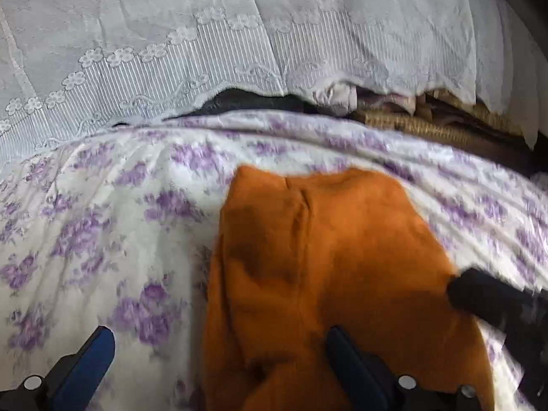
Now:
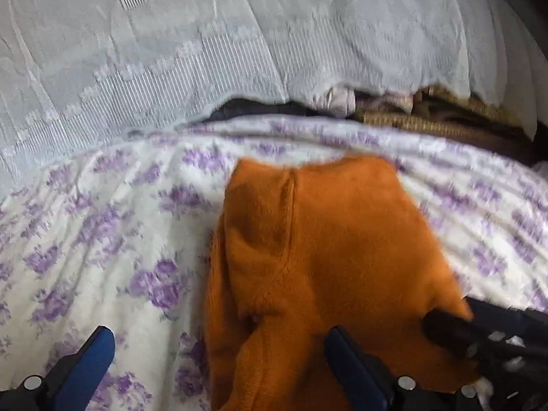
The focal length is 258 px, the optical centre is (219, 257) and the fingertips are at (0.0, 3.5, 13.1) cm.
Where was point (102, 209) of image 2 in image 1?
[81, 215]
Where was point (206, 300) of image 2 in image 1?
[203, 336]
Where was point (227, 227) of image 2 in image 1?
[228, 251]
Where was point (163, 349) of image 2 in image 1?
[156, 397]
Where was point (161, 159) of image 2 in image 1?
[147, 156]
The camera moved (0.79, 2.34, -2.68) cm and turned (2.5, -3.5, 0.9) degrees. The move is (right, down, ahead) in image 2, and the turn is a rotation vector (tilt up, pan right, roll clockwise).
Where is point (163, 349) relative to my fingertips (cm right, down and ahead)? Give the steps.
In image 1: (156, 397)
Lens distortion: too large to triangulate
Depth ≈ 14.0 cm
Right of the camera ≈ -3.2 cm
Down from the camera ≈ 5.3 cm
Offset = (right, down, depth) - fingertips = (-3.2, 5.3, 14.0) - (0.0, 3.5, 13.1) = (-3.2, 1.8, 0.9) cm
If I closed now, would that point be between the fingertips? no
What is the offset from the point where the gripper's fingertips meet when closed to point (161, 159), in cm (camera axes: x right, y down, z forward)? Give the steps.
In image 1: (147, 156)
Lens distortion: small
Corrected for the turn = (147, 156) rotated by (-2.5, 3.5, -0.9) degrees = (163, 171)
Disparity in y = 171 - 159 = 12 px
Pixels from centre = 171 - 257 = -86 px
Depth = (focal length × move down - pixels from centre × move ahead) / disparity = (258 × 2.34 - (-86) × (-2.68)) / 12 = (603.72 - 230.48) / 12 = 373.24 / 12 = 31.1 cm
Right of the camera ≈ -7.6 cm
Down from the camera ≈ -12.7 cm
Offset = (right, down, depth) - fingertips = (-7.6, -12.7, 31.1) - (0.0, 3.5, 13.1) = (-7.6, -16.2, 18.0) cm
If I closed now, would that point be between the fingertips? no
